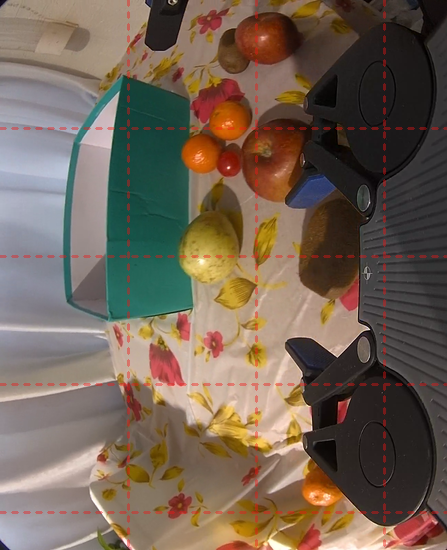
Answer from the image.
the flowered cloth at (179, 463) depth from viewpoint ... 31.9 centimeters
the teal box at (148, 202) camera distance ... 25.5 centimeters
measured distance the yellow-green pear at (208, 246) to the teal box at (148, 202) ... 9.5 centimeters
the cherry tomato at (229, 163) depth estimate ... 23.8 centimeters
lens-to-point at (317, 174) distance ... 9.2 centimeters
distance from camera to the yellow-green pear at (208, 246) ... 21.4 centimeters
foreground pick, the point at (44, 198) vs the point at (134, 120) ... the point at (134, 120)
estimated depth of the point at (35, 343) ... 38.3 centimeters
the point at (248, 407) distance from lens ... 25.6 centimeters
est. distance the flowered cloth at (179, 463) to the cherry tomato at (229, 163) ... 42.0 centimeters
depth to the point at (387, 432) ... 4.5 centimeters
